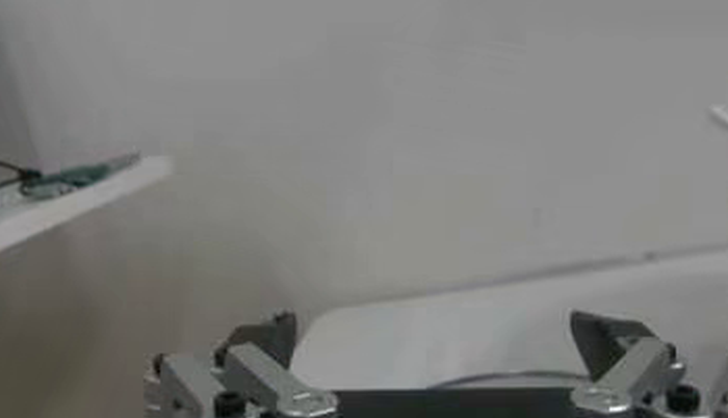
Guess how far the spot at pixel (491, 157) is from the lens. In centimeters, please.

70.8

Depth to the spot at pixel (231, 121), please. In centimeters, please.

77.2

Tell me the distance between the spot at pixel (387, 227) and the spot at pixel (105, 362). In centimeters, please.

42.5

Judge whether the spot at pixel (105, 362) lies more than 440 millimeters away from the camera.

yes

